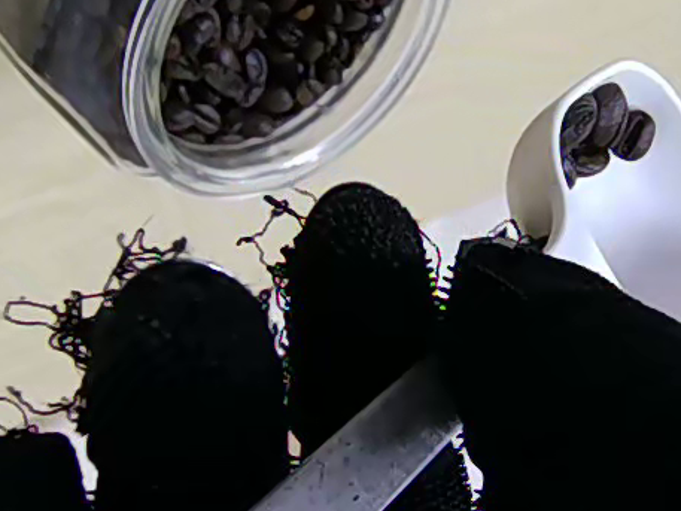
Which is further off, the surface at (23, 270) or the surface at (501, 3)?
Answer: the surface at (501, 3)
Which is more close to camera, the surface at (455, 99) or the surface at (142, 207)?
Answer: the surface at (142, 207)
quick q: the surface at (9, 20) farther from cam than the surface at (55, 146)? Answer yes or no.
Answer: no
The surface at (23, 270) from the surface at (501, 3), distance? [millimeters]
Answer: 316 mm
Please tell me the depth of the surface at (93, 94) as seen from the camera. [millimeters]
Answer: 189 mm
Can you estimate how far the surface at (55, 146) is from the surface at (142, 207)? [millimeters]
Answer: 69 mm
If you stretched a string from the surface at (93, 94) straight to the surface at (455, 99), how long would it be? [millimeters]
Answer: 393 mm
